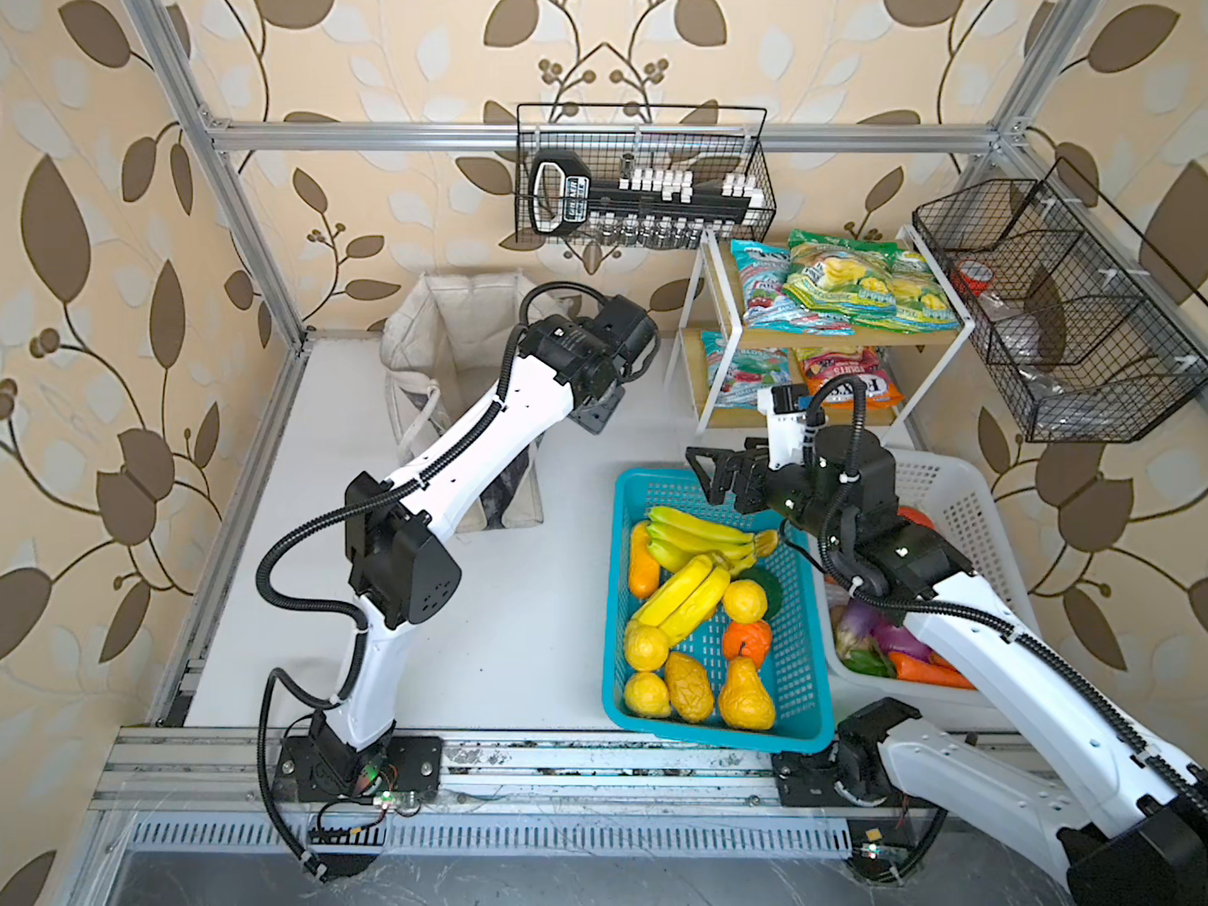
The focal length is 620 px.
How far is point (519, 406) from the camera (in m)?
0.550
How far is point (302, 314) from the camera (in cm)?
124.4
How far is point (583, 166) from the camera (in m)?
0.823
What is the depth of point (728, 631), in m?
0.807
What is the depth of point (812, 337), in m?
0.753
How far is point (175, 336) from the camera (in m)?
0.913
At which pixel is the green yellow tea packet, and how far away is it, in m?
(828, 274), 0.756 m
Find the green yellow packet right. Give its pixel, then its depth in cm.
(922, 302), 76.2 cm
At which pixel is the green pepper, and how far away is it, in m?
(870, 660), 0.775 m
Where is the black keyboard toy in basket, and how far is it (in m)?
(648, 202), 0.845 m
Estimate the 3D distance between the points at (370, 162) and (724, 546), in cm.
80.7
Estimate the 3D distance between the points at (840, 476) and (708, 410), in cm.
31.9
